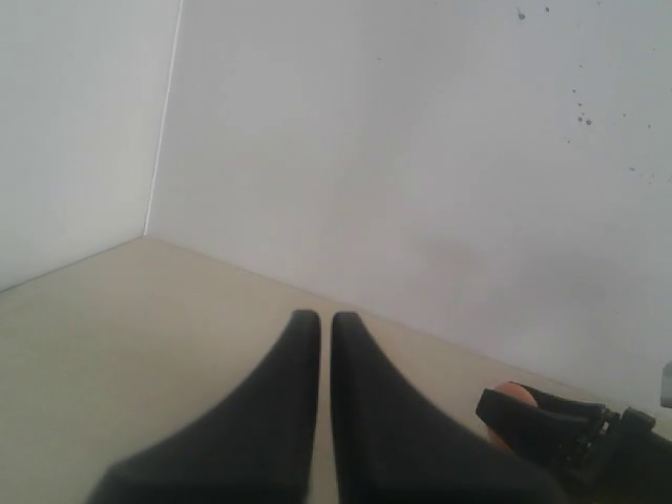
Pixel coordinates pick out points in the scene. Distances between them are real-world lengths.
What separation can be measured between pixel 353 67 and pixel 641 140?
1.101 ft

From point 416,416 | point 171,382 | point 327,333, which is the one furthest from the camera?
point 171,382

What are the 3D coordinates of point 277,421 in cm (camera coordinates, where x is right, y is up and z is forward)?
(-0.7, -2.6, 6.9)

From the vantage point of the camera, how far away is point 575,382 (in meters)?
0.659

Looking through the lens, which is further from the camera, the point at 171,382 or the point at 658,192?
the point at 658,192

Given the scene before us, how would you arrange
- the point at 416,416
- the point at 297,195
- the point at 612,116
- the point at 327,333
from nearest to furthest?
the point at 416,416 → the point at 327,333 → the point at 612,116 → the point at 297,195

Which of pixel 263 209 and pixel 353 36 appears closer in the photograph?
pixel 353 36

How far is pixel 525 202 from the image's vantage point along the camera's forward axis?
24.47 inches

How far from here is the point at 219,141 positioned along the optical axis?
698 millimetres

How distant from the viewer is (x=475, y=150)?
0.621 m

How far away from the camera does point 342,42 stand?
630 mm

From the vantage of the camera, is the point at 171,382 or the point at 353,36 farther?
the point at 353,36

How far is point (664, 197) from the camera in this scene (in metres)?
0.585

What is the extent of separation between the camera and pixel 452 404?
55.0cm

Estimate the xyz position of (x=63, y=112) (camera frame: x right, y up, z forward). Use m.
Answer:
(-0.279, 0.120, 0.538)

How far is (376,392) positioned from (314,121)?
606mm

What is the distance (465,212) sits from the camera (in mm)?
641

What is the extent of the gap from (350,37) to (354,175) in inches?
6.59

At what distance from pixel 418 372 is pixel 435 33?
392 millimetres

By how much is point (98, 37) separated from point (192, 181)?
225mm

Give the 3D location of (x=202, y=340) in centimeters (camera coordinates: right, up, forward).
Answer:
(-13.8, -11.7, 54.1)

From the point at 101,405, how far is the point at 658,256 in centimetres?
59.8

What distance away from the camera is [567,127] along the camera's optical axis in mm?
592
